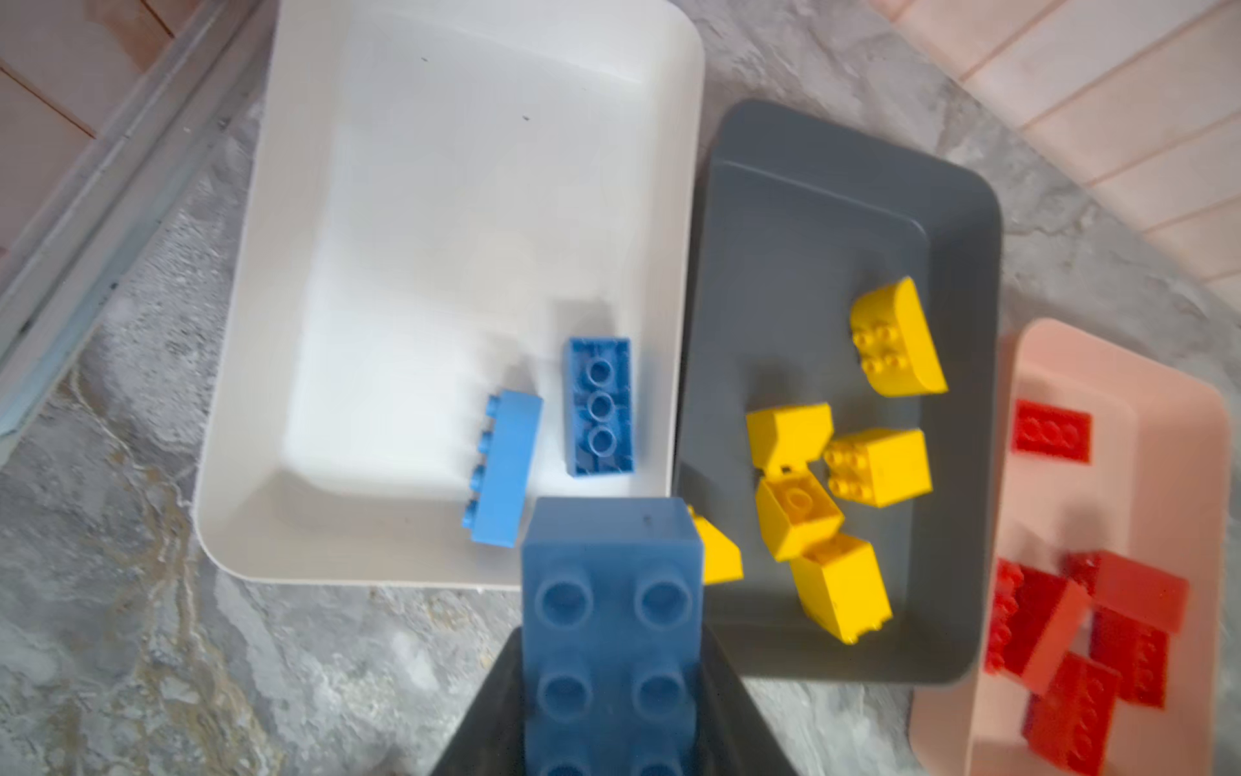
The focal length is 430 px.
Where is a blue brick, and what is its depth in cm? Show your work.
Position in the image: (609, 553)
Endpoints: (521, 636), (700, 636)
Apparent size = 700 - 521 = 179 px
Actual size ≈ 3.1 cm
Distance = focal length * actual size / apparent size = 430 * 3.1 / 179 = 7.4 cm
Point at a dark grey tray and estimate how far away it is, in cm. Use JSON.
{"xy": [829, 214], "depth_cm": 27.7}
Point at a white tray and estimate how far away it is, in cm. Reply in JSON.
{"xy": [467, 219], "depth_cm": 22.8}
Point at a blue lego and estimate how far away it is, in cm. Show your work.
Position in the image: (498, 483)
Endpoints: (480, 463), (528, 473)
Apparent size = sqrt((528 - 480)^2 + (473 - 463)^2) = 49 px
Actual size ≈ 2.2 cm
Distance = focal length * actual size / apparent size = 430 * 2.2 / 49 = 19.3 cm
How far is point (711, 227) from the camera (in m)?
0.258
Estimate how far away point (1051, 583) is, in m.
0.262
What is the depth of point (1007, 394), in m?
0.252
